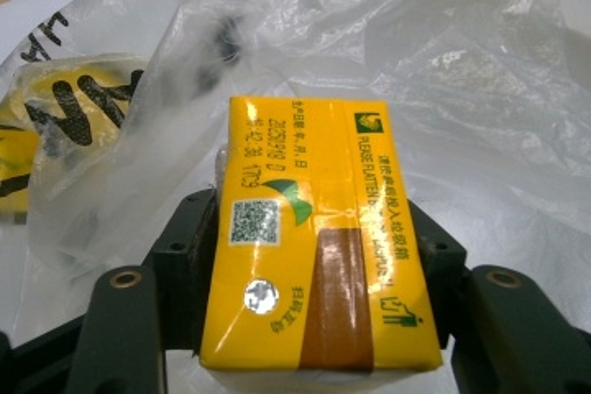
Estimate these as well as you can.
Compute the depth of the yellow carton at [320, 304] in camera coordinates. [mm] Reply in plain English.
Measured from the camera, the yellow carton at [320, 304] is 71 mm away.

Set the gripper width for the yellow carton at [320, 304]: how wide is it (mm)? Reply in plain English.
The yellow carton at [320, 304] has a width of 42 mm.

